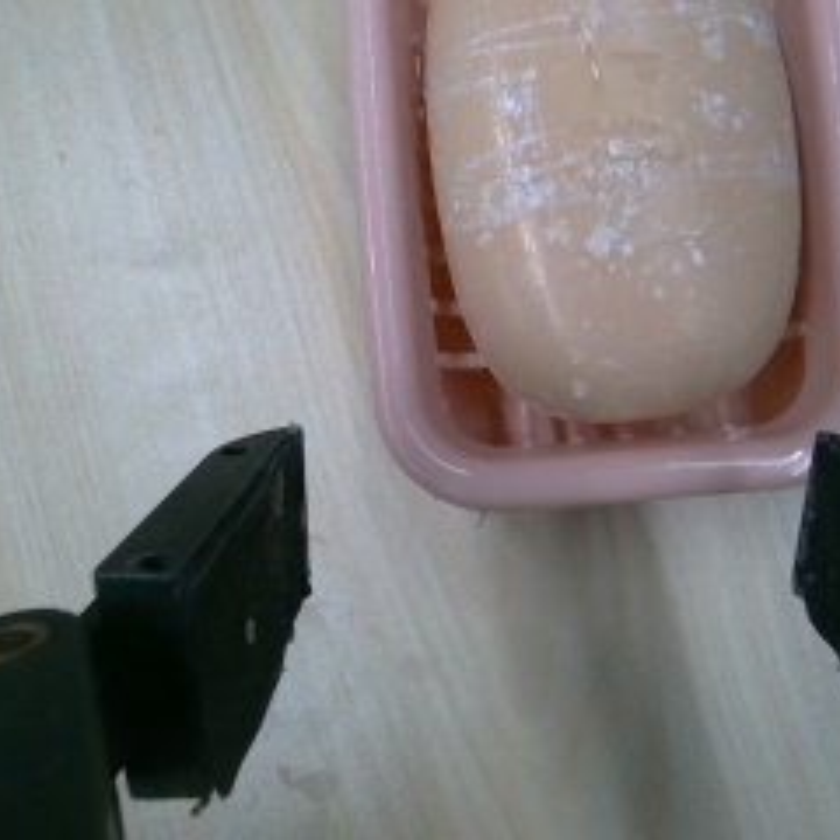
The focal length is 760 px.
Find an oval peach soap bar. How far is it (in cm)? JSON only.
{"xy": [610, 117], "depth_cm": 11.3}
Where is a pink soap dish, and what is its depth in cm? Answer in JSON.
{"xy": [498, 456], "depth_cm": 12.4}
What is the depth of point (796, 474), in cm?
12.2
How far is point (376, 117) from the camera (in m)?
0.126
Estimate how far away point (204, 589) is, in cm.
6.7
